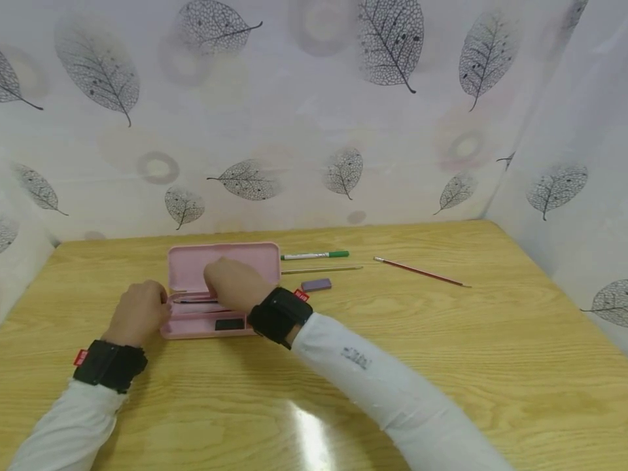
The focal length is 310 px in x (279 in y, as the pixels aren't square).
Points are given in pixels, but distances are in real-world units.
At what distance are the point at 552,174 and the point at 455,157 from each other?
17.3 cm

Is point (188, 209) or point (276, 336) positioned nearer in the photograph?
point (276, 336)

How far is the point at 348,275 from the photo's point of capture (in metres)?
0.604

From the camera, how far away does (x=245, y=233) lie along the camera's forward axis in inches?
26.99

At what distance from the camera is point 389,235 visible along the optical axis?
71.5cm

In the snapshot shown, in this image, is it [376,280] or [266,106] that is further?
[376,280]

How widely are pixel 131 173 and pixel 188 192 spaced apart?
0.107m

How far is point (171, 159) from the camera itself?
540 mm

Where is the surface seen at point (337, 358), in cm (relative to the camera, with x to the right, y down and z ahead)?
(2.6, 15.5, 35.5)

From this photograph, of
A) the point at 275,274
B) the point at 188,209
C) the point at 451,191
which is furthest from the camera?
the point at 451,191

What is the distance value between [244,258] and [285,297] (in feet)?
0.621

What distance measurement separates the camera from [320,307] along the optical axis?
1.814ft

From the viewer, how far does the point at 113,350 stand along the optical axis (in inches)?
13.76

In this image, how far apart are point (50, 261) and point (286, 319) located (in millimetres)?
542

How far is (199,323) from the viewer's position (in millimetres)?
496

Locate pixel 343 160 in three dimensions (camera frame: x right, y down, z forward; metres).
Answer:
(0.054, -0.155, 0.585)

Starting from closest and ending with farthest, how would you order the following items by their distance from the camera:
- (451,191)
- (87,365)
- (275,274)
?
(87,365)
(275,274)
(451,191)

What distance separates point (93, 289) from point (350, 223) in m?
0.544

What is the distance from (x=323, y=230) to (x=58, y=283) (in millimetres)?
544

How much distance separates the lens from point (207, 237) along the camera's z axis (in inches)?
26.28

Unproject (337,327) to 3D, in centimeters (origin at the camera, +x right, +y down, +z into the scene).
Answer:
(2.8, 12.3, 37.7)

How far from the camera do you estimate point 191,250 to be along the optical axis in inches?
21.22

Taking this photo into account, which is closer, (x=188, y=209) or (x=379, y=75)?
(x=379, y=75)
